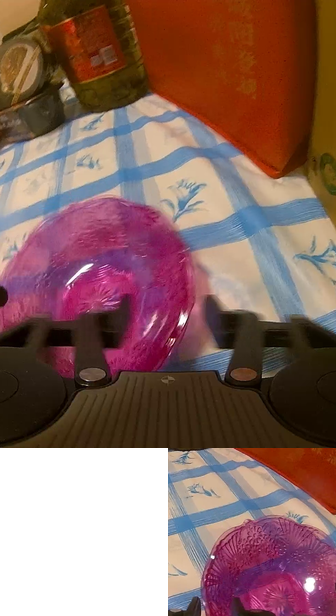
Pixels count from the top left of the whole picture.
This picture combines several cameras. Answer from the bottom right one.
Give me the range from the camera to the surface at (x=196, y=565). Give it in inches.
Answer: about 9.5 in
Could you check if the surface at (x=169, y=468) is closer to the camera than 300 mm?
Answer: no
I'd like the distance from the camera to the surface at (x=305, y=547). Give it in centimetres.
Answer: about 25.3 cm
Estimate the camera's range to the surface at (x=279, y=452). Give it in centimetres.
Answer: about 39.4 cm
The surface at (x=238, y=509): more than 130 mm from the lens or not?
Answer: yes
